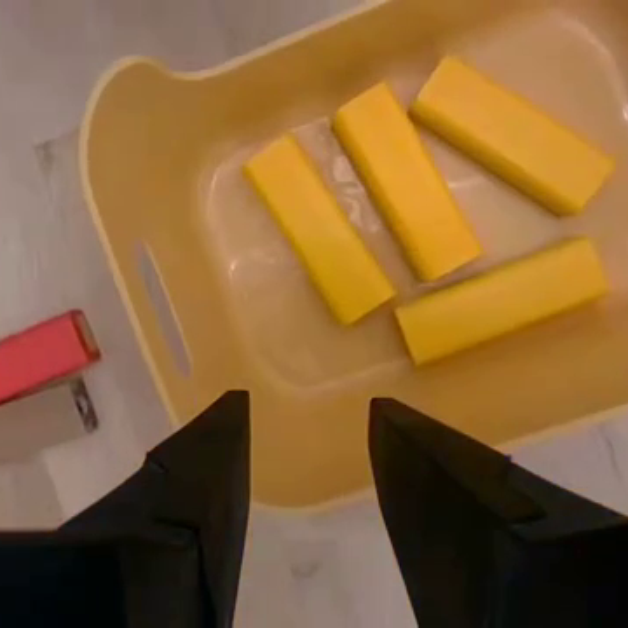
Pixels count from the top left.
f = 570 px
Which is at a greater distance from the camera, the yellow block at pixel (484, 119) or the red block at pixel (49, 351)? -> The red block
Report the longest visible dimension of the yellow block at pixel (484, 119). Report lengths in centimeters. -> 7.3 cm
